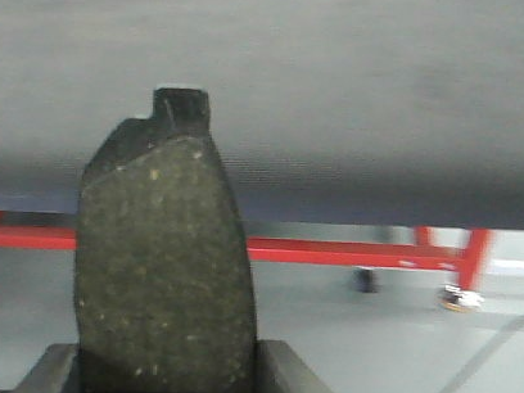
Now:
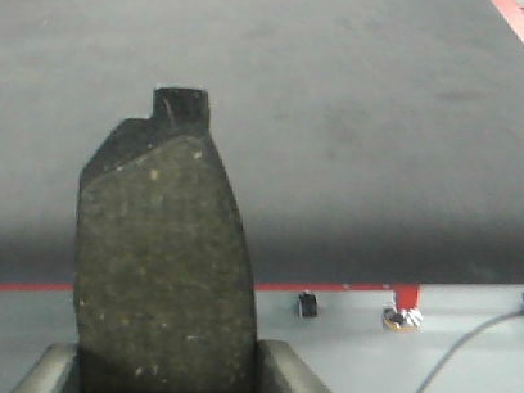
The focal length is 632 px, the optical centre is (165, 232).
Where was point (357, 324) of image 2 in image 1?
[415, 302]
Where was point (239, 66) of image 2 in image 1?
[334, 30]
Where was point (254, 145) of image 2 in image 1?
[350, 98]
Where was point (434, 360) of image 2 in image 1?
[492, 343]
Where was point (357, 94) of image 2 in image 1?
[448, 57]
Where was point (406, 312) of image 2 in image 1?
[465, 294]
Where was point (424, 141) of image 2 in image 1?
[512, 100]
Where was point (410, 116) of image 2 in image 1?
[499, 78]
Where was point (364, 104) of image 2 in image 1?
[455, 66]
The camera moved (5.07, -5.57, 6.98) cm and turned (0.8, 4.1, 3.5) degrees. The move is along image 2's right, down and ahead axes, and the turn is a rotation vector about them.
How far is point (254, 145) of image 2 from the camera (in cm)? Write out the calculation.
In image 1: (350, 98)
Lens distortion: small
Corrected for the turn = (350, 98) rotated by (-0.8, -4.1, -3.5) degrees = (293, 100)
Parallax in y = 100 - 145 = -45 px
Pixels from centre = 100 - 232 = -132 px
Depth = (focal length * move down - pixels from centre * move ahead) / parallax = (632 * (-5.57) - (-132) * 6.98) / (-45) = (-3520.24 - (-921.36)) / (-45) = -2598.88 / (-45) = 57.8 cm
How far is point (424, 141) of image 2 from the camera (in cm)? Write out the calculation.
In image 1: (512, 100)
Lens distortion: small
Corrected for the turn = (512, 100) rotated by (-0.8, -4.1, -3.5) degrees = (446, 95)
Parallax in y = 95 - 141 = -46 px
Pixels from centre = 95 - 232 = -137 px
Depth = (focal length * move down - pixels from centre * move ahead) / parallax = (632 * (-5.57) - (-137) * 6.98) / (-46) = (-3520.24 - (-956.26)) / (-46) = -2563.98 / (-46) = 55.7 cm
